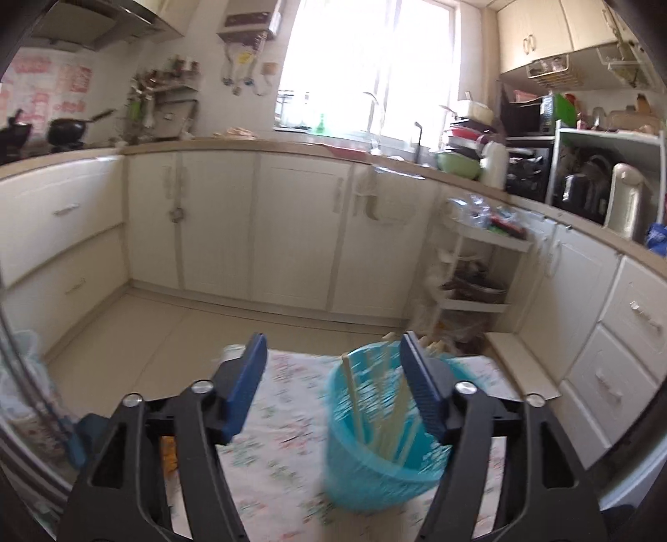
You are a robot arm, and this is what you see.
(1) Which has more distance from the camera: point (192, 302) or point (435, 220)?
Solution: point (192, 302)
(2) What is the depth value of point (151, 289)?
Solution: 1.129 meters
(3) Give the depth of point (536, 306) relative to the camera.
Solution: 0.747 meters
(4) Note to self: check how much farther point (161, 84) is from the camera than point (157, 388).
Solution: 0.344 meters
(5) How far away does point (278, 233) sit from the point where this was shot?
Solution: 1.031 meters
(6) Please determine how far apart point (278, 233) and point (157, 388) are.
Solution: 0.774 meters
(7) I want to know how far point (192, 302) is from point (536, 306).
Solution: 1.561 meters
